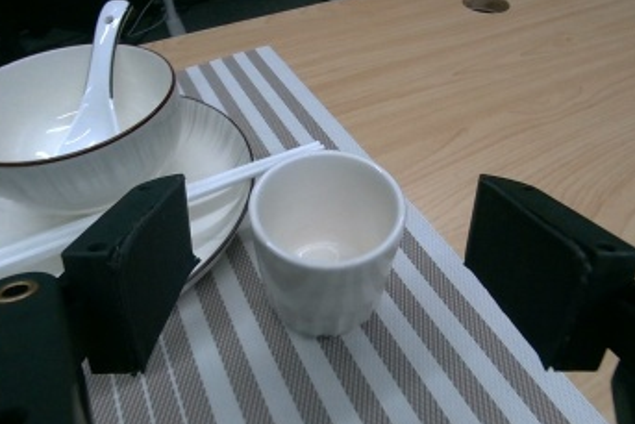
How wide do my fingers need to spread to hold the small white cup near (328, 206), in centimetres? About 5.5 cm.
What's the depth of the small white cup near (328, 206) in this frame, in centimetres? About 20.7 cm.
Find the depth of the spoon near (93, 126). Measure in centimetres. About 23.7 cm.
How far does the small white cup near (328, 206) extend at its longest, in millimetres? About 86 mm.
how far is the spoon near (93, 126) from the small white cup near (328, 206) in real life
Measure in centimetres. About 14.9 cm.
